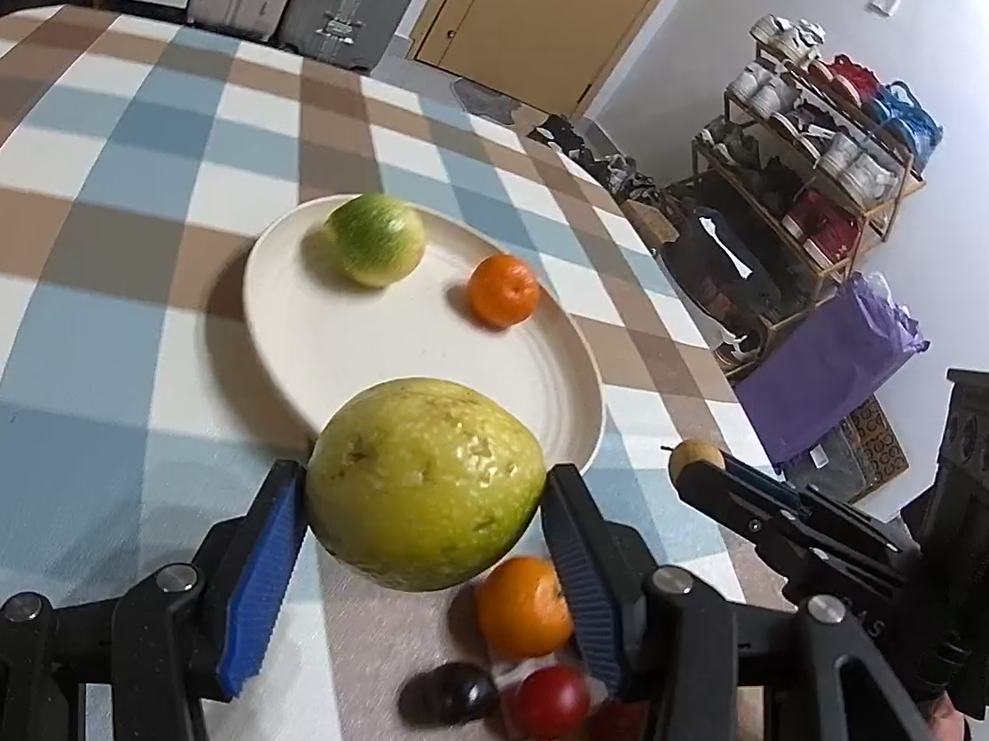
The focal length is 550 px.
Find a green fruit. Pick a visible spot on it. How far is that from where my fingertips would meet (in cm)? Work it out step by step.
Where the fingertips would meet: pixel (424, 473), depth ≈ 13.1 cm
Green fruit: pixel (378, 233), depth ≈ 26.6 cm
Forward = object depth - fingertip depth = 26.6 - 13.1 = 13.5 cm
Right of the fingertips ≈ -2.3 cm
Down from the fingertips ≈ -8.3 cm
Distance = √(forward² + right² + down²) = √(13.5² + (-2.3)² + (-8.3)²) = 16.0 cm
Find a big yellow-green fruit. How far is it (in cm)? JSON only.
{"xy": [422, 478], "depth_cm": 9.9}
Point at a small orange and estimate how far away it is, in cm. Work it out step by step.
Location: (501, 293)
Opposite edges: (486, 259), (517, 322)
Size in the image = √((517 - 486)² + (322 - 259)²) = 70 px
Physical size ≈ 4.1 cm
Depth = focal length × physical size / size in the image = 550 × 4.1 / 70 = 32.2 cm
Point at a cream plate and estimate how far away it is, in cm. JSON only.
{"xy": [329, 338], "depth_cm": 25.8}
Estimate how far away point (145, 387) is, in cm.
19.9
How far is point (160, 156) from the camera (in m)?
0.297
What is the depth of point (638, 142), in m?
2.192
